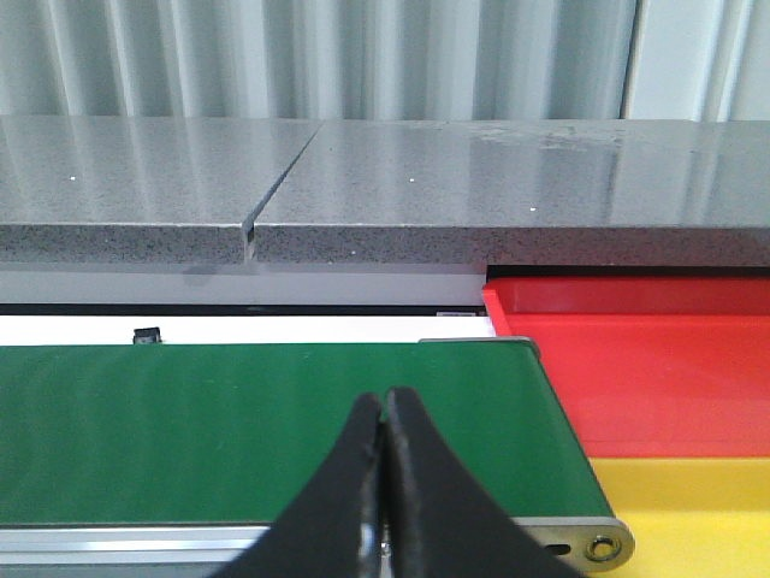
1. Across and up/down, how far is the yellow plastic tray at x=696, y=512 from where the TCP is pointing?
Jog 174 millimeters right and 175 millimeters down.
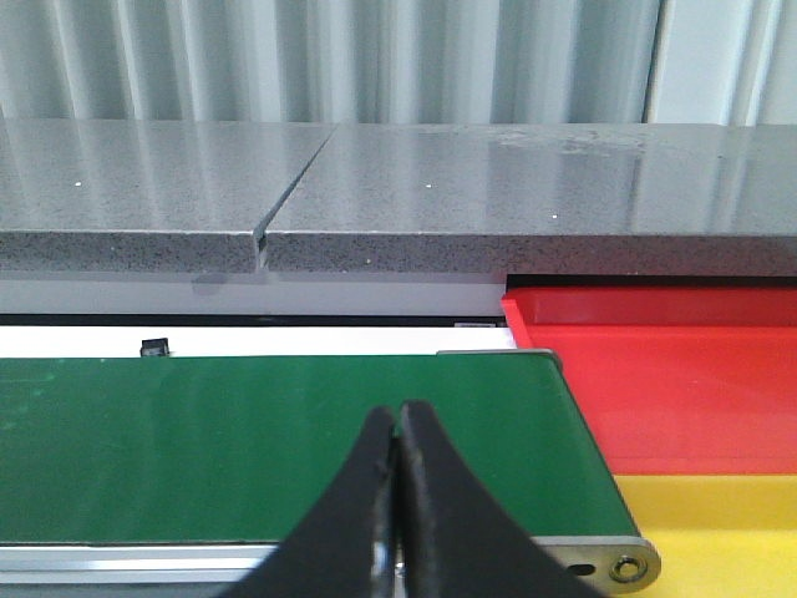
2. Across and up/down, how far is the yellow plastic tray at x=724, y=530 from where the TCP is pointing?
Jog 176 millimeters right and 173 millimeters down.
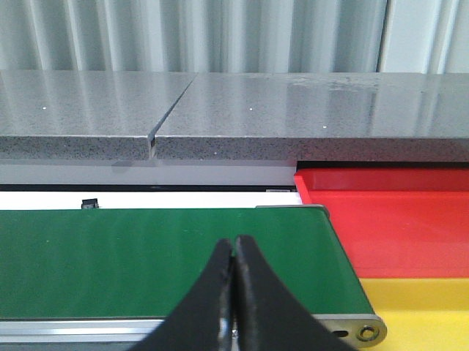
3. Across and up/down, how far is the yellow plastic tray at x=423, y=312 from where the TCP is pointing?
Jog 174 millimeters right and 175 millimeters down.
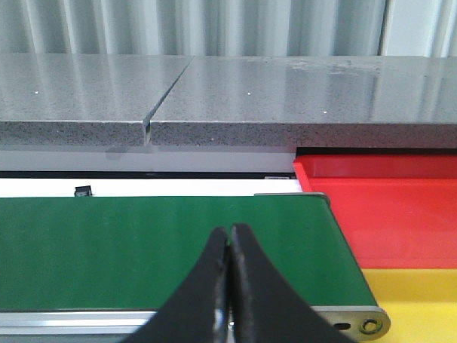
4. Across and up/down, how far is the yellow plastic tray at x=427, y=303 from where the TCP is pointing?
Jog 176 millimeters right and 175 millimeters down.
